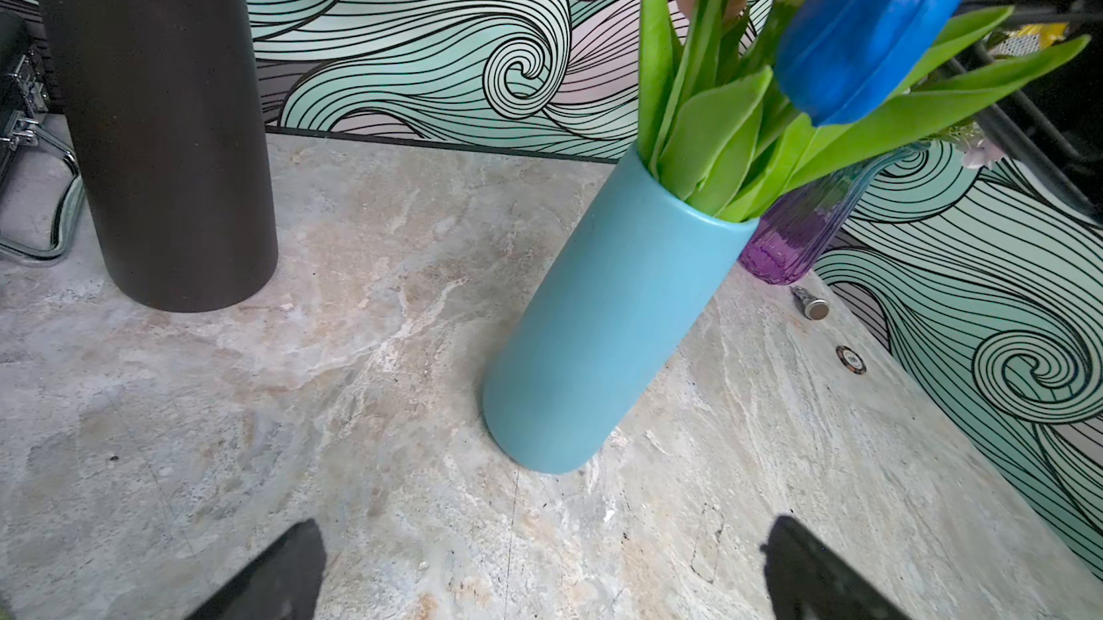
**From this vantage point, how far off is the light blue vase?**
Roughly 9.3 inches.

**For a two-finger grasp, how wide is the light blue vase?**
Roughly 3.3 inches.

